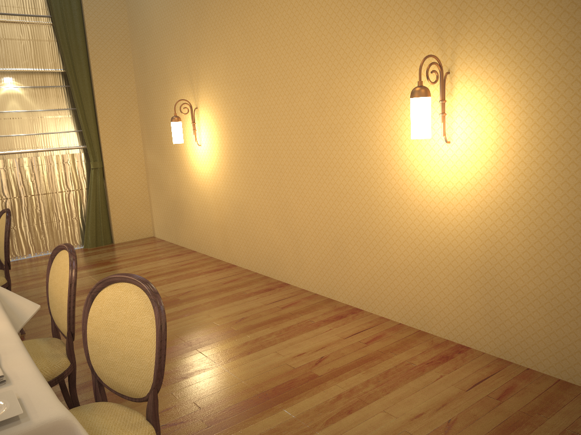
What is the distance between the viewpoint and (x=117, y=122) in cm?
671

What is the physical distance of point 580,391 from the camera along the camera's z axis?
260 cm

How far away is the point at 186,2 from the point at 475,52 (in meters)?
3.55

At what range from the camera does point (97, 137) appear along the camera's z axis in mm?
6598

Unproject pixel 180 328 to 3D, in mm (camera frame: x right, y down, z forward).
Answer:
(-824, 832, 3776)

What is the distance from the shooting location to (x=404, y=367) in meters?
2.97

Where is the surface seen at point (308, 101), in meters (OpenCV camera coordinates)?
(0.14, -0.93, 4.01)

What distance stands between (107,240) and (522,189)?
5586mm

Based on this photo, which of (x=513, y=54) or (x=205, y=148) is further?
(x=205, y=148)

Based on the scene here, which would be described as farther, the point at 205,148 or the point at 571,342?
the point at 205,148

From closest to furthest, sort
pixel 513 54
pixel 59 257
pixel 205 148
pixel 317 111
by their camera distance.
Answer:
pixel 59 257, pixel 513 54, pixel 317 111, pixel 205 148

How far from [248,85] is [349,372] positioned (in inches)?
111

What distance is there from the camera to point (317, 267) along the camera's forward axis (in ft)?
14.0

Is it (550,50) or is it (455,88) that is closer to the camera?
(550,50)

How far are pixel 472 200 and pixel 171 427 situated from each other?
208cm

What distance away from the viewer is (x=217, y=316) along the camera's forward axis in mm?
3956

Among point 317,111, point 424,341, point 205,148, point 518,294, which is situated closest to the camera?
point 518,294

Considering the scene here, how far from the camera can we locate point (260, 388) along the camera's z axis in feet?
9.31

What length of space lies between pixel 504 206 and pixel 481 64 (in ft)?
2.62

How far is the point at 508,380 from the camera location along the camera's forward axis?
2744 millimetres

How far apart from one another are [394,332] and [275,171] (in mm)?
1823

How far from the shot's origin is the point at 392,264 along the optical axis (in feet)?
11.7

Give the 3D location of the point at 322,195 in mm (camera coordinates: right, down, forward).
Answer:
(259, -181, 4062)
